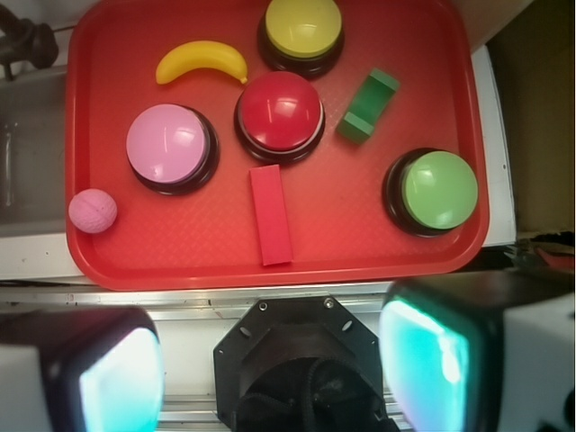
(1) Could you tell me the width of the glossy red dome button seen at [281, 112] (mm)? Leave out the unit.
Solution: 74
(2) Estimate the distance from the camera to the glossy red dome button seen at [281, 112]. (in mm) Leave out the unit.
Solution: 252
